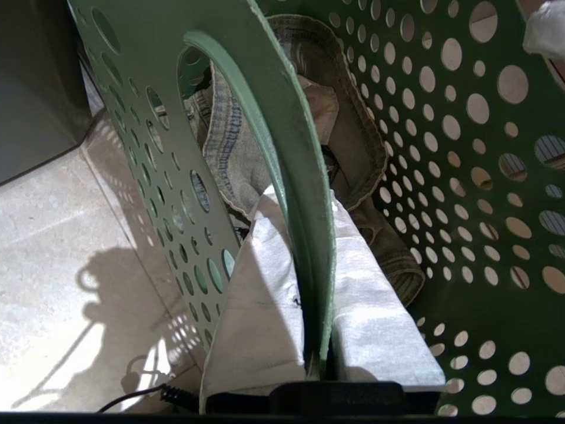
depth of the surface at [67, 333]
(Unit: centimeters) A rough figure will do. 59 centimeters
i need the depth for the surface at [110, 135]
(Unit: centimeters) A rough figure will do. 68 centimeters
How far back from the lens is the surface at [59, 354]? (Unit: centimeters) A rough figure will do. 58 centimeters
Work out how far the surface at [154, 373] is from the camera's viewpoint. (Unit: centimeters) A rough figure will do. 62 centimeters
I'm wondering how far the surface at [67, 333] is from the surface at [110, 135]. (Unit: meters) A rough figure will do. 0.34 meters
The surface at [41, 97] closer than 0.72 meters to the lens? yes
